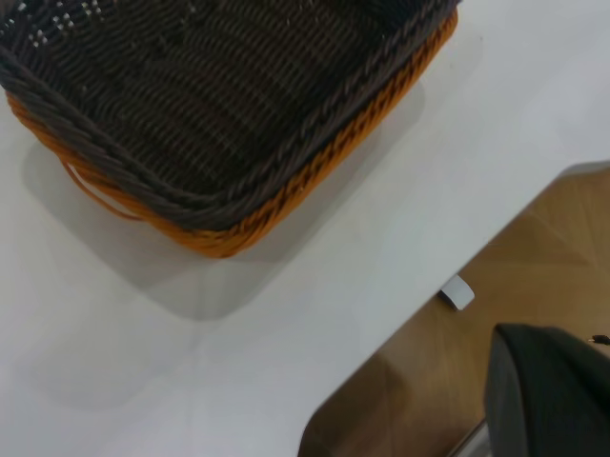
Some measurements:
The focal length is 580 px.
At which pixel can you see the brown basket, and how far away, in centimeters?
(286, 195), 37.8 cm

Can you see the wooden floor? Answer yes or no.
yes

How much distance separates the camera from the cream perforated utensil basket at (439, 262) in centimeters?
no cream perforated utensil basket in this image

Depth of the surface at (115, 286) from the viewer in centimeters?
41.8

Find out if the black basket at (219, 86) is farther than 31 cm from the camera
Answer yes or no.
yes

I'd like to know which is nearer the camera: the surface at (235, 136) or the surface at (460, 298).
surface at (235, 136)

